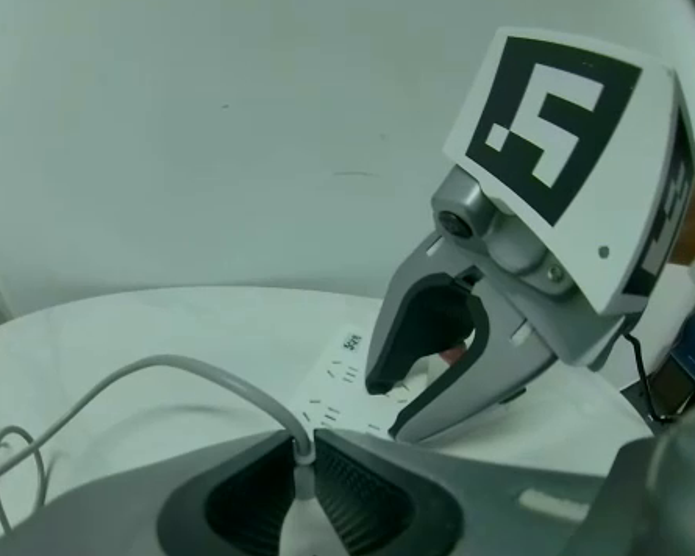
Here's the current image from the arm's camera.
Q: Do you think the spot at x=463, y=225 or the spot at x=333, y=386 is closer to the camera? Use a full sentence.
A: Of the spot at x=463, y=225 and the spot at x=333, y=386, the one in front from the camera's view is the spot at x=463, y=225.
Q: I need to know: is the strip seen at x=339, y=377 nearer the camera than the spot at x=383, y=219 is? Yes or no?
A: yes
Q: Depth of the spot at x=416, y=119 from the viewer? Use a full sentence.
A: Along the camera's viewing axis, the spot at x=416, y=119 is 11.4 inches out.
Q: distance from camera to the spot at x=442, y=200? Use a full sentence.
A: The image puts the spot at x=442, y=200 at a depth of 4.3 inches.
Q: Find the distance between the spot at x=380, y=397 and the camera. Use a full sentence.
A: From the look of it, the spot at x=380, y=397 is 6.2 inches from the camera.
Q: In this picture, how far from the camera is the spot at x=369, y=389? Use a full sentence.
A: The z-distance from the camera to the spot at x=369, y=389 is 6.2 inches.
